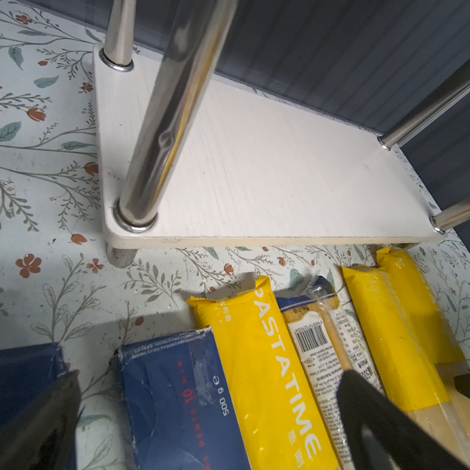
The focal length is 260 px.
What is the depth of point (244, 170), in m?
0.26
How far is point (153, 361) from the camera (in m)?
0.17
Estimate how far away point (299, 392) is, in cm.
21.8
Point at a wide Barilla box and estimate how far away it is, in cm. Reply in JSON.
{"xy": [178, 402], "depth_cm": 16.4}
